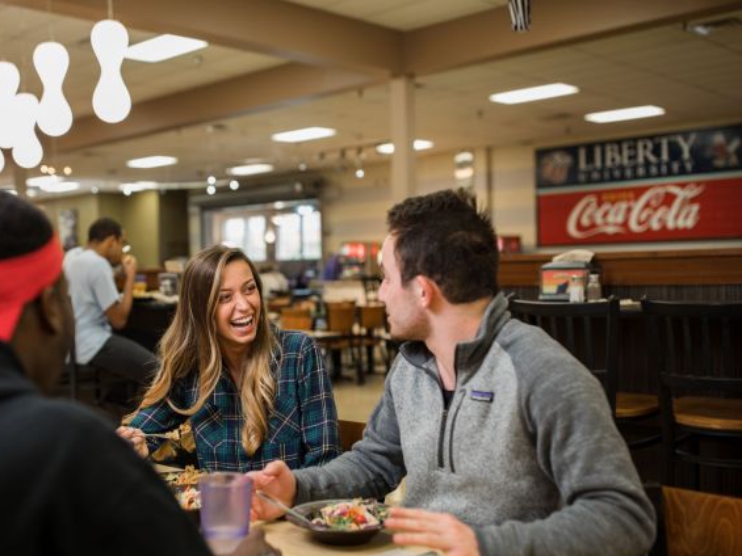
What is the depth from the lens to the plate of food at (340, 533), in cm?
166.8
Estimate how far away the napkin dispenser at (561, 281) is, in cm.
482.0
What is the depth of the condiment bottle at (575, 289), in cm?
467.6
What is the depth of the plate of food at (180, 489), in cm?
192.4
